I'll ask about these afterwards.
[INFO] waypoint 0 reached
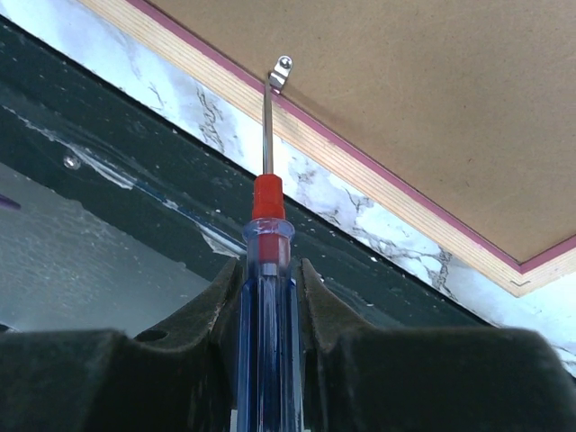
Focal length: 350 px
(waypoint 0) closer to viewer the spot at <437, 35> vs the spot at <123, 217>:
The spot at <437, 35>.
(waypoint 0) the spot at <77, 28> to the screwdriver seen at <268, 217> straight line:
17 centimeters.
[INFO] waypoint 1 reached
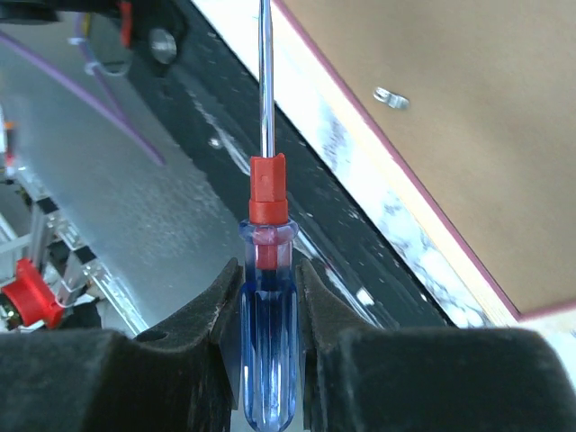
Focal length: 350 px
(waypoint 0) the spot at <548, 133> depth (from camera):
16 centimeters.
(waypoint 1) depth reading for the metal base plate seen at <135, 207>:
49 centimeters.
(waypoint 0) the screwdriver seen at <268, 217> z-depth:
13 centimeters.
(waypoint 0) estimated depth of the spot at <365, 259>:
26 centimeters.
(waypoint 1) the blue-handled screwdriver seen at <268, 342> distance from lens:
11 centimeters.
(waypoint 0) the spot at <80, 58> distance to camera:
21 centimeters.
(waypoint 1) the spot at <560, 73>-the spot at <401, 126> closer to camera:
The spot at <560, 73>.
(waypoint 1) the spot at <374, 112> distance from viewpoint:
24 centimeters.
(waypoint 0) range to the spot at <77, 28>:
20 centimeters.
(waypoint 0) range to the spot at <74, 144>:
26 centimeters.
